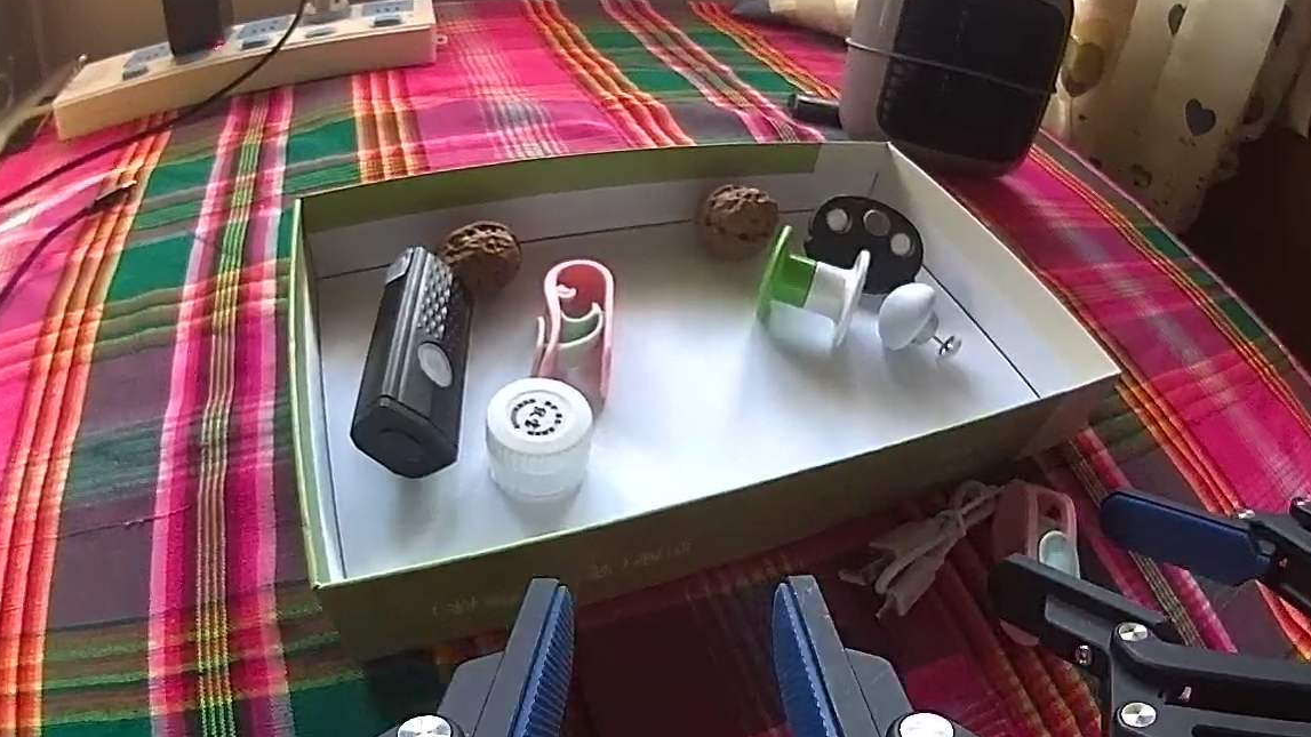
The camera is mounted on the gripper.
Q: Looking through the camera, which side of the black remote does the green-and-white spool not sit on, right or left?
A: Left.
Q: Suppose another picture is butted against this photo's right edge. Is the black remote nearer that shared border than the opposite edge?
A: No.
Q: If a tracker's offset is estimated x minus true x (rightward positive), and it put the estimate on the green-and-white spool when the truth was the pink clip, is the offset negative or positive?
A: Positive.
